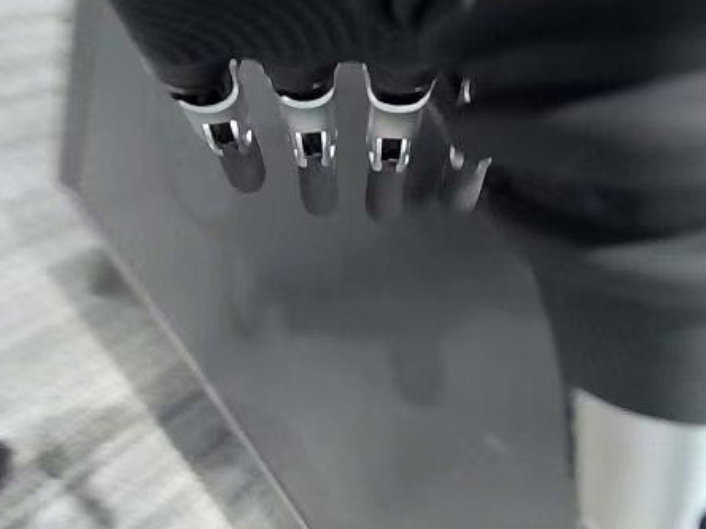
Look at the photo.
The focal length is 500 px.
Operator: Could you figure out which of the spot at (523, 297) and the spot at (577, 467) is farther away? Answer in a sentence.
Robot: Measured from the camera, the farther of the spot at (523, 297) and the spot at (577, 467) is the spot at (523, 297).
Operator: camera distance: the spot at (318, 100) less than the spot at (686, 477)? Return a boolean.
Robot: false
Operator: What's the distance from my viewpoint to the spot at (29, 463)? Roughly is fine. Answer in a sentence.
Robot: From the lens, the spot at (29, 463) is about 53 centimeters away.
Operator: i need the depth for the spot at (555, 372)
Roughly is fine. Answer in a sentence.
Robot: The spot at (555, 372) appears at a camera distance of 21 centimeters.
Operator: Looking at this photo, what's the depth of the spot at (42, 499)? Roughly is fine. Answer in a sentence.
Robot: The camera sees the spot at (42, 499) at a depth of 52 centimeters.
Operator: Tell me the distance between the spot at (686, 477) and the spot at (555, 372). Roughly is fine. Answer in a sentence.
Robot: Between the spot at (686, 477) and the spot at (555, 372), the distance is 13 centimeters.
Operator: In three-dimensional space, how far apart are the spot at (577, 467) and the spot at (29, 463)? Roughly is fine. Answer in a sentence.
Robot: A straight line from the spot at (577, 467) to the spot at (29, 463) would be 60 centimeters long.
